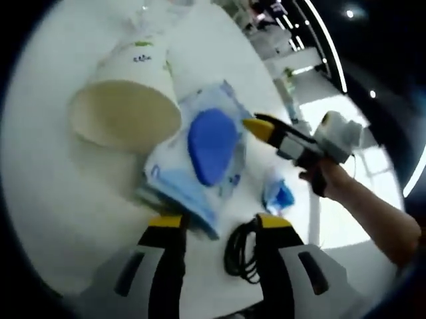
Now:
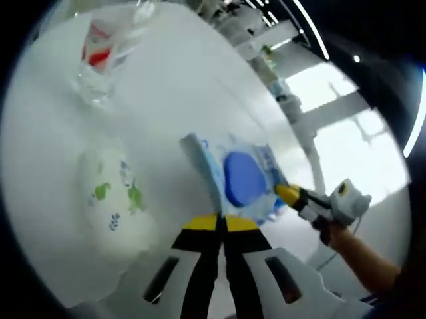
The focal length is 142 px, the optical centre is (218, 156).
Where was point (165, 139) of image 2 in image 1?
[194, 83]
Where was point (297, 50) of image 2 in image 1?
[318, 80]
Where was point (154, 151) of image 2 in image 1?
[183, 85]
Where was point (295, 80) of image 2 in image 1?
[310, 108]
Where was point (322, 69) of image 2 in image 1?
[338, 101]
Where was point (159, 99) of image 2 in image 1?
[196, 56]
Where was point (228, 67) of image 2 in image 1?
[254, 68]
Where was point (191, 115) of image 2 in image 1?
[219, 81]
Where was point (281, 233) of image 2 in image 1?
hidden
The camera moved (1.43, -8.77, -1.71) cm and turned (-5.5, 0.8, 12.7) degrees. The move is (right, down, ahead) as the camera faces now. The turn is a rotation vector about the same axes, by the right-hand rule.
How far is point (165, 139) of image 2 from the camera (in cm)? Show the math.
In image 1: (194, 83)
Lens distortion: too large to triangulate
Estimated depth ≈ 18.9 cm
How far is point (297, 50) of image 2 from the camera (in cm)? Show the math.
In image 1: (318, 80)
Lens distortion: too large to triangulate
Estimated depth ≈ 357.1 cm
